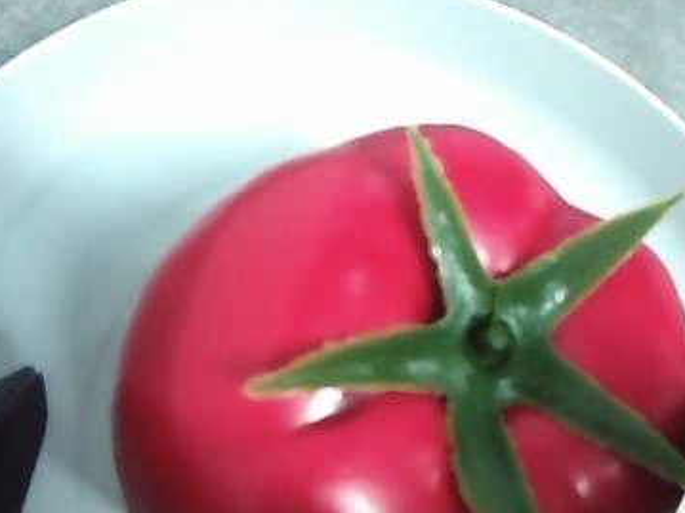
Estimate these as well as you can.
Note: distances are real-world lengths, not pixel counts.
How far is pixel <489, 492> away from pixel <14, 201>? Tell me briefly.
Answer:
Around 11.2 centimeters, point to point.
whether pixel <516, 239> is farther from the viewer than pixel <525, 8>
Reply YES or NO.
Answer:
NO
Is pixel <571, 420> at a shallower depth than pixel <666, 170>? Reply YES or NO.
Answer:
YES
